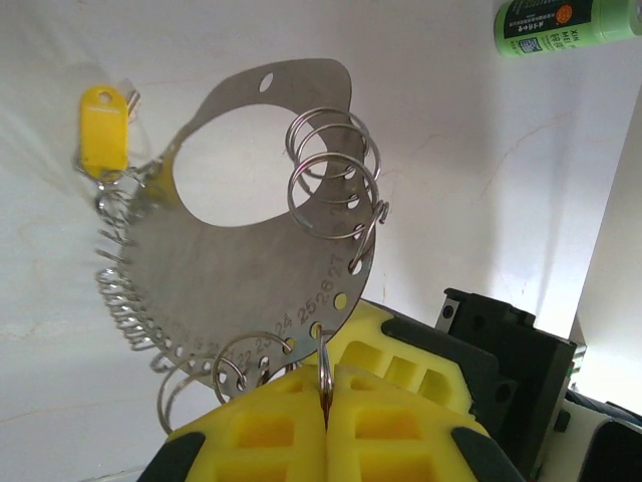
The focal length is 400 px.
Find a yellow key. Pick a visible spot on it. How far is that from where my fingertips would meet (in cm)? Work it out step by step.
Where the fingertips would meet: at (328, 387), depth ≈ 9.4 cm
Yellow key: at (102, 129), depth ≈ 20.6 cm
Forward = object depth - fingertip depth = 20.6 - 9.4 = 11.2 cm
Right of the fingertips ≈ -11.7 cm
Down from the fingertips ≈ -9.3 cm
Straight-line distance = sqrt(forward^2 + right^2 + down^2) = sqrt(11.2^2 + (-11.7)^2 + (-9.3)^2) = 18.7 cm
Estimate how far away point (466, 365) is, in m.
0.119
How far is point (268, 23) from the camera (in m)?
0.248
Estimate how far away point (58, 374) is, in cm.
22.8
